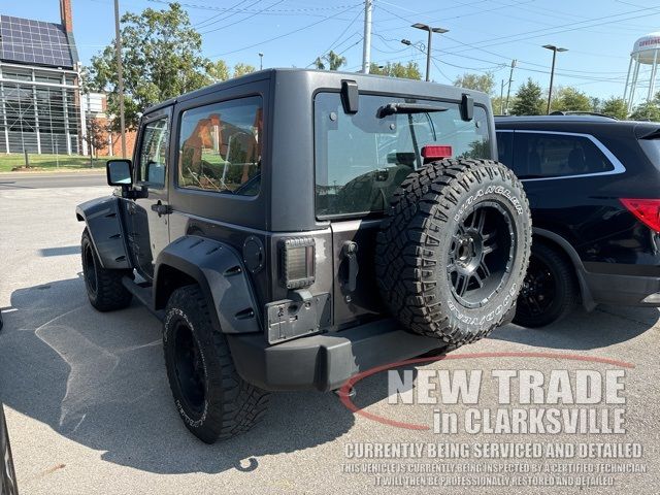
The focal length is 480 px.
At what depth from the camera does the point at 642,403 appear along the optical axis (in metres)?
3.18

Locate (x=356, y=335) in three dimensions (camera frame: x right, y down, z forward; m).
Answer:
(0.14, 0.45, 2.45)

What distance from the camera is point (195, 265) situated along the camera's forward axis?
2.49 metres

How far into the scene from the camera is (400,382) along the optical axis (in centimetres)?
346

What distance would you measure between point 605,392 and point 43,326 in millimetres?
4769

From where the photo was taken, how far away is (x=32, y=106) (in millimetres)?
37250

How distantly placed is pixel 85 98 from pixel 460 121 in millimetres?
42739

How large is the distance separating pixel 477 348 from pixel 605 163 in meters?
1.88

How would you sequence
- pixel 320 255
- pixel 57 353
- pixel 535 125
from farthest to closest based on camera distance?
1. pixel 535 125
2. pixel 57 353
3. pixel 320 255

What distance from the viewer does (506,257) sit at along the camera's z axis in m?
2.75

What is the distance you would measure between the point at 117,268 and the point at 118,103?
28407mm

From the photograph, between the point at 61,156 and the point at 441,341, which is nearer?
the point at 441,341

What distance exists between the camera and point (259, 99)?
7.83ft

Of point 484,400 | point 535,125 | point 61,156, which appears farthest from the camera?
point 61,156

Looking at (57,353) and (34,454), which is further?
(57,353)

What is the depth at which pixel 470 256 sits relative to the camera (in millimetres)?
2693

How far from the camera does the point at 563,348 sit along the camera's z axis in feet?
13.2

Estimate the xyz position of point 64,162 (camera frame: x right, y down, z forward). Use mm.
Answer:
(-19287, -6179, 34625)

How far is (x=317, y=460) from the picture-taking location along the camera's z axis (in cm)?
262

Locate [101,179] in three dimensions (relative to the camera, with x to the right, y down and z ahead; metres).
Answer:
(-11.14, -3.29, 23.25)

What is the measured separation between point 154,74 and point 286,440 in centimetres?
3088

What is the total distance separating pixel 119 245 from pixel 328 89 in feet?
9.46

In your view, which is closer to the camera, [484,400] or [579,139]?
[484,400]
